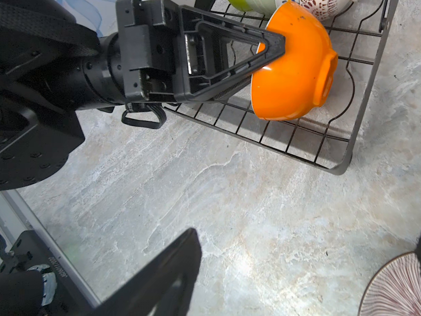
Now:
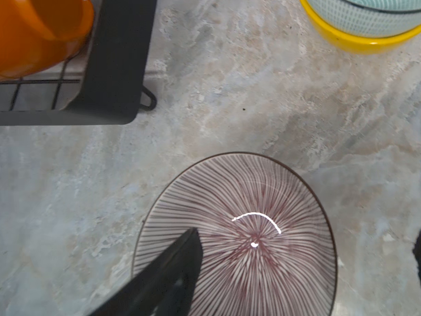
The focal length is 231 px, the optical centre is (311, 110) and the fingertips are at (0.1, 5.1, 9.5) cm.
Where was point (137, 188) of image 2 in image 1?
[326, 223]
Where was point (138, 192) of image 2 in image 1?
[326, 227]
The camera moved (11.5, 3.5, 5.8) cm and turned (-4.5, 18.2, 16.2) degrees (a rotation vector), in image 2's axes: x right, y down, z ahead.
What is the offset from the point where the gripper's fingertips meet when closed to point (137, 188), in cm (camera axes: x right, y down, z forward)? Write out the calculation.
Match in image 1: (326, 223)
Lens distortion: small
With the camera's turn undone = (326, 223) rotated by (4.5, -18.2, -16.2) degrees = (281, 204)
Disparity in x = 281 - 137 = 144 px
Pixels from centre = 281 - 311 = -30 px
Depth = (focal length * move right - pixels from centre * move ahead) / disparity = (231 * 11.5 - (-30) * 5.8) / 144 = (2656.5 - (-174)) / 144 = 2830.5 / 144 = 19.7 cm
Right of the camera: about -14.8 cm
Down from the camera: about 6.2 cm
Offset = (right, down, depth) - fingertips = (-14.8, 6.2, 19.7) - (0.1, 5.1, 9.5) = (-14.9, 1.1, 10.2) cm
Between the fingers? no
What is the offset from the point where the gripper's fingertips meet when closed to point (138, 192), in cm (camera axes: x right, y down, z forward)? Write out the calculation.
Match in image 1: (326, 227)
Lens distortion: small
With the camera's turn undone = (326, 227) rotated by (4.5, -18.2, -16.2) degrees = (282, 208)
Disparity in x = 282 - 138 = 144 px
Pixels from centre = 282 - 311 = -29 px
Depth = (focal length * move right - pixels from centre * move ahead) / disparity = (231 * 11.5 - (-29) * 5.8) / 144 = (2656.5 - (-168.2)) / 144 = 2824.7 / 144 = 19.6 cm
Right of the camera: about -14.6 cm
Down from the camera: about 6.5 cm
Offset = (right, down, depth) - fingertips = (-14.6, 6.5, 19.6) - (0.1, 5.1, 9.5) = (-14.7, 1.4, 10.1) cm
Between the fingers? no
